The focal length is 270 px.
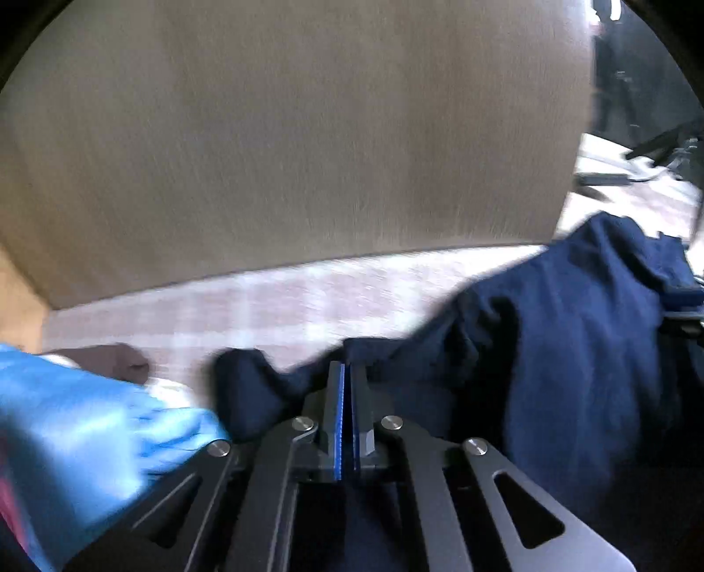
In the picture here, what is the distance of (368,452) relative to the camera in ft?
0.21

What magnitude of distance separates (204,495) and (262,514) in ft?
0.05

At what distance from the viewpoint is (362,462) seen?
2.46 inches

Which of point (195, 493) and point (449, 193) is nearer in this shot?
point (195, 493)

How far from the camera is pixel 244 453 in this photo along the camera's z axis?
6.3cm

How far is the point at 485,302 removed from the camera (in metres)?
0.15

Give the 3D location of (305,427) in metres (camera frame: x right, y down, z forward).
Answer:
(-0.012, 0.037, 0.071)

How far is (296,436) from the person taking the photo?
0.07 meters

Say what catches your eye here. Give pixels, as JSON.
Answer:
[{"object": "light blue garment", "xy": [88, 423]}]

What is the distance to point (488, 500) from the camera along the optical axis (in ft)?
0.14

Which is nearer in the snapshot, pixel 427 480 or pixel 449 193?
pixel 427 480

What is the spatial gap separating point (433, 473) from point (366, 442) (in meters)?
0.02

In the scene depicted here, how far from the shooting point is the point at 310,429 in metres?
0.07

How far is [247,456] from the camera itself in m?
0.06

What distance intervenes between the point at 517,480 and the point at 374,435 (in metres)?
0.04

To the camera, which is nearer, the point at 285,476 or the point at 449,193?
the point at 285,476

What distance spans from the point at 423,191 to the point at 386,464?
0.478ft

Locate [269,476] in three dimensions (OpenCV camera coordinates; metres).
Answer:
(-0.019, 0.042, 0.052)
